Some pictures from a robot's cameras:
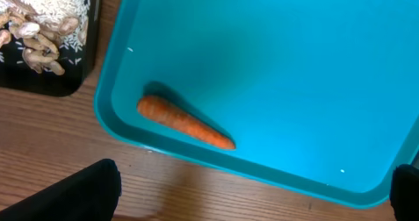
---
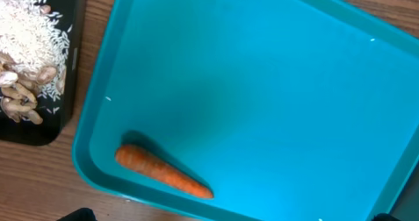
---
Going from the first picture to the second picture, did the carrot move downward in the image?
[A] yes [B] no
A
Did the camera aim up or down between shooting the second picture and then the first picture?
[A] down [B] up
A
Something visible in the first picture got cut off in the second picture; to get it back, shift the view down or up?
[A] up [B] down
B
